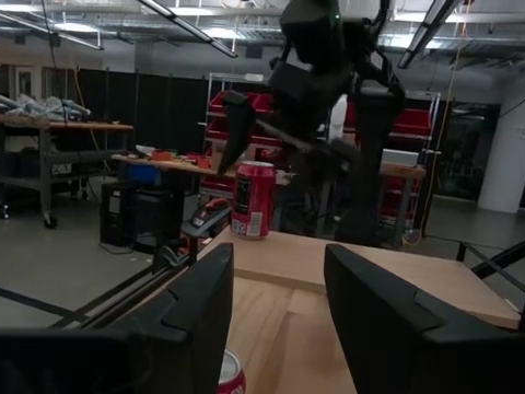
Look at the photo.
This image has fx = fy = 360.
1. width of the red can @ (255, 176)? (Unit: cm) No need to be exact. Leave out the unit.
6
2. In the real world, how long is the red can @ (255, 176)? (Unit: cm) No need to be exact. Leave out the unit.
12
